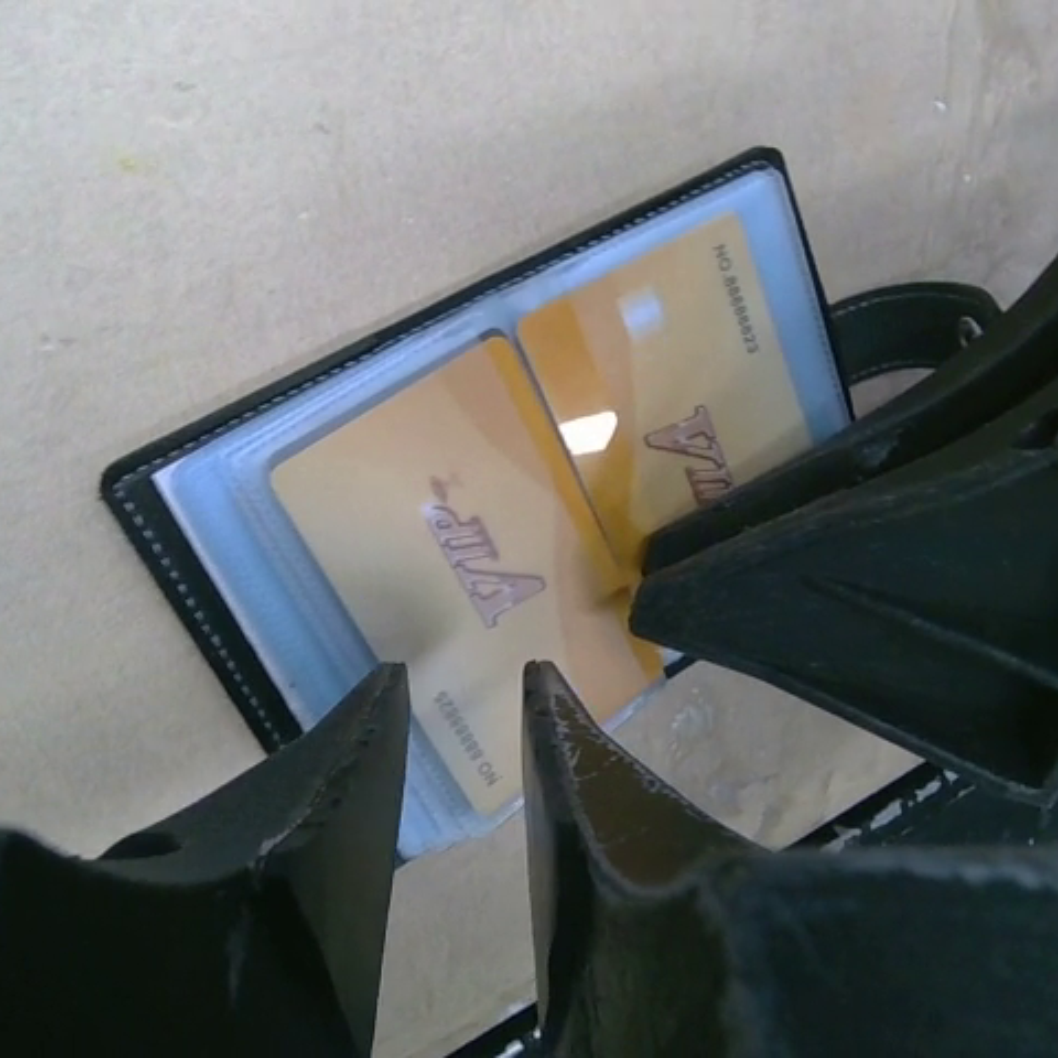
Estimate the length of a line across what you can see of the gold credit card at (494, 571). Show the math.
Actual size ≈ 5.4 cm
Endpoints: (371, 647), (592, 513)
Size in pixels = √((592 − 371)² + (647 − 513)²) = 258 px
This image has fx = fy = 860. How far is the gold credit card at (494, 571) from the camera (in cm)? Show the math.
Depth = focal length × actual size ÷ size in pixels = 860 × 5.4 ÷ 258 = 18.0 cm
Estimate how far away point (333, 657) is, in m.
0.17
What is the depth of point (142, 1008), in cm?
4.7
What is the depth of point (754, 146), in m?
0.19
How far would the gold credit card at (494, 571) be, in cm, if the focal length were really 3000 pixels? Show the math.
Depth = focal length × actual size ÷ size in pixels = 3000 × 5.4 ÷ 258 = 62.8 cm
